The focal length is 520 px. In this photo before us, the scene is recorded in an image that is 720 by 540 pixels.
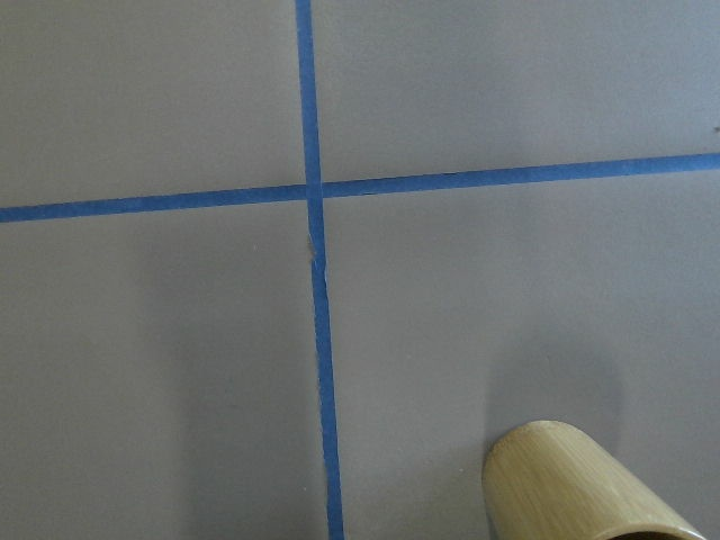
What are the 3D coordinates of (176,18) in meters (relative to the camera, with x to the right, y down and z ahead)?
(-0.123, -0.165, 0.344)

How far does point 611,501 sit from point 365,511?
0.552 ft

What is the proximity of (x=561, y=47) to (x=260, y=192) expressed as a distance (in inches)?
8.52

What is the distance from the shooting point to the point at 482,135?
0.337 metres

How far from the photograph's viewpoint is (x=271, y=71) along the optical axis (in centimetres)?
34.2

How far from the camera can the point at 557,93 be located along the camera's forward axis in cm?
33.5

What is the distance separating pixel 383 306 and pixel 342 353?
0.135ft

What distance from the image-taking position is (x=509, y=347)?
0.338m

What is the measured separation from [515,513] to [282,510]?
0.517 ft

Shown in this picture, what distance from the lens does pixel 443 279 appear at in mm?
339

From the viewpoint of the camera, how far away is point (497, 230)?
0.337m

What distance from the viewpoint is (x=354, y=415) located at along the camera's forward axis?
13.49 inches

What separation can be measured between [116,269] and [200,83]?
0.444ft

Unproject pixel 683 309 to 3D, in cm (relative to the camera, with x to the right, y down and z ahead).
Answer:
(20.7, 2.7, 33.4)

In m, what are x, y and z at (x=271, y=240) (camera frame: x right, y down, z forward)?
(-0.059, -0.019, 0.343)

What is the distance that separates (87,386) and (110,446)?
0.141 feet

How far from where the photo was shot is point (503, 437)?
0.338 meters

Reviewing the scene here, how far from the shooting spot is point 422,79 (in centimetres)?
33.8
